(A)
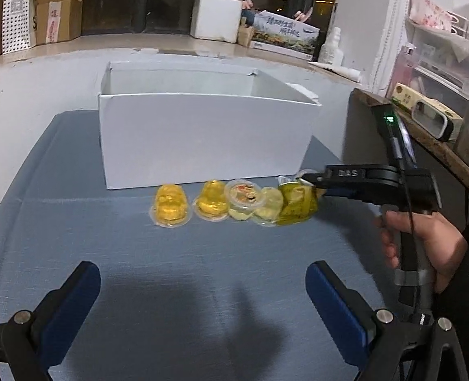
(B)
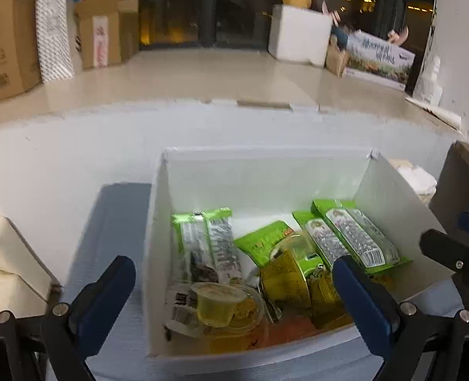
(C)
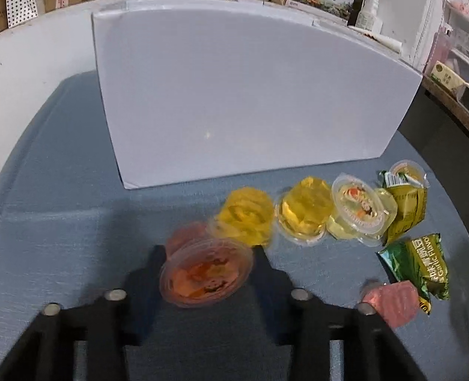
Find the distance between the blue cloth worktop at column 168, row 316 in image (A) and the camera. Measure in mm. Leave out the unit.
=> 179
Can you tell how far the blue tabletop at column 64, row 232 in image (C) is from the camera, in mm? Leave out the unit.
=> 119
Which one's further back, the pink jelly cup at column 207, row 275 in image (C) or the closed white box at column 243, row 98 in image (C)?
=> closed white box
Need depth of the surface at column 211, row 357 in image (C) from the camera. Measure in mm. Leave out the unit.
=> 94
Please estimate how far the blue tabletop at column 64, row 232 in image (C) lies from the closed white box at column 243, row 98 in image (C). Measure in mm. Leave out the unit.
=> 143
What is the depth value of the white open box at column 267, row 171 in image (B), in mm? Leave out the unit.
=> 289
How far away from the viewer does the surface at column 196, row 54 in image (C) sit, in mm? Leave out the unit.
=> 95
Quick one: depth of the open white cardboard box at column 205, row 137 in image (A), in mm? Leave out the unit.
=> 284
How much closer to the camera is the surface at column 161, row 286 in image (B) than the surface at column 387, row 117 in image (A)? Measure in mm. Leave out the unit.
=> 54
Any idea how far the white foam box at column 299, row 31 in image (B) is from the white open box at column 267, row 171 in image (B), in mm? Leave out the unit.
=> 556
